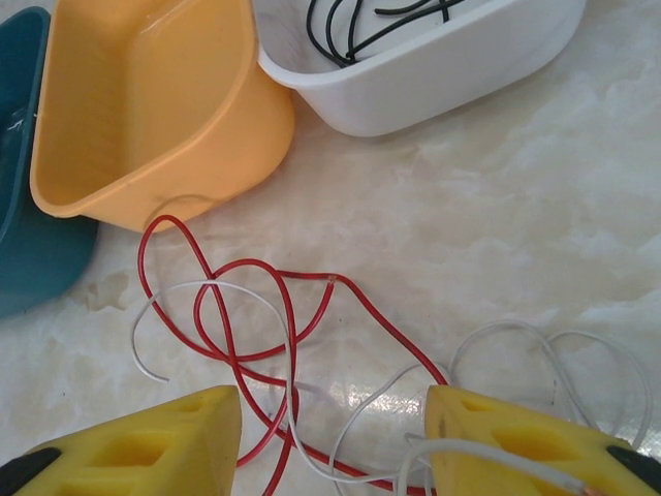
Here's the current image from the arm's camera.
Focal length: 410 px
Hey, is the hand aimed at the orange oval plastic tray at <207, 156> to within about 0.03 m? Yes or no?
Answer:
no
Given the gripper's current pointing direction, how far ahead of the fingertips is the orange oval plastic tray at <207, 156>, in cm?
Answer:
12.9 cm
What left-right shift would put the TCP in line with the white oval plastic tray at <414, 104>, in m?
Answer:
right 0.040 m
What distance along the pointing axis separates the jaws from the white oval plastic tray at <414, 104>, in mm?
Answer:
138 mm
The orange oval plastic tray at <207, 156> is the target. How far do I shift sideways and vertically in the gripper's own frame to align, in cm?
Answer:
left 6.0 cm / up 2.9 cm
